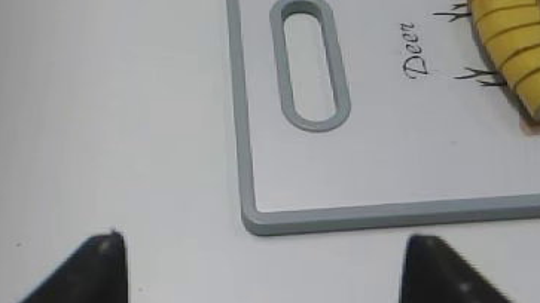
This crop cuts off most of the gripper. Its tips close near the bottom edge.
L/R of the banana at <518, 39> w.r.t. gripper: right
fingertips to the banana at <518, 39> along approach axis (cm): 29.7
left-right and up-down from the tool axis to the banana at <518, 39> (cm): right 14.6 and down 4.3
